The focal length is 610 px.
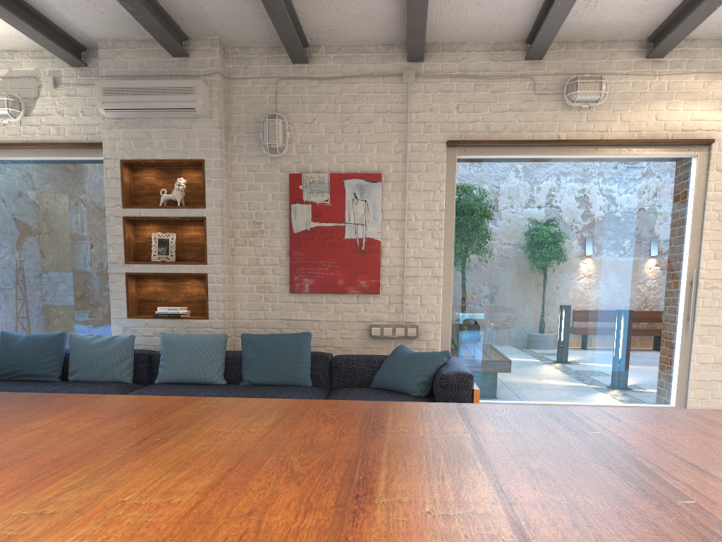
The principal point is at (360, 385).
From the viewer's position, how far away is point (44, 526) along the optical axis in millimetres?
559

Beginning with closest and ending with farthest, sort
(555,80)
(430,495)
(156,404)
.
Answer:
(430,495)
(156,404)
(555,80)

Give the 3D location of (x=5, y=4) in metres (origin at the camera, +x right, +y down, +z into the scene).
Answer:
(-2.32, -2.49, 4.01)

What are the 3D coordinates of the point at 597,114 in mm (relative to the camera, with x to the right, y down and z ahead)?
(1822, -2085, 4734)

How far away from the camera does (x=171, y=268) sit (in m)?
4.98

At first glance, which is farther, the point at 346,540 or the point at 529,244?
the point at 529,244

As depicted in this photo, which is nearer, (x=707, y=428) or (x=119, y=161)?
(x=707, y=428)

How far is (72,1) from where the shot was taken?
4133 millimetres

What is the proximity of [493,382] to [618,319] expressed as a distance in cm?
112

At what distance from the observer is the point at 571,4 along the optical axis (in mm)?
3797

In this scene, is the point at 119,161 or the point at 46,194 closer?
the point at 119,161

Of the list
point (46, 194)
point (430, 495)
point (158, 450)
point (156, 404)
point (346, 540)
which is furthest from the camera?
point (46, 194)

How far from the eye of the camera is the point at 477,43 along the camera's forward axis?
472 cm

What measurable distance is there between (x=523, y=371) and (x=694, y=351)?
1347 millimetres

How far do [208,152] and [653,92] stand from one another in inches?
136

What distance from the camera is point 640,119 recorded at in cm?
471

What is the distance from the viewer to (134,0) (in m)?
3.81

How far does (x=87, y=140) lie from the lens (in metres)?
5.04

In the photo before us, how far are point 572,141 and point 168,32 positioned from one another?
3.07m

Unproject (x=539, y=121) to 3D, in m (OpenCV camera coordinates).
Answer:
(1.38, -2.05, 4.77)

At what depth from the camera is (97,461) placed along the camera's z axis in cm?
77

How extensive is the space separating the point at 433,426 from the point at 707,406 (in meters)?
4.84

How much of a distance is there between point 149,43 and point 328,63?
1374 millimetres
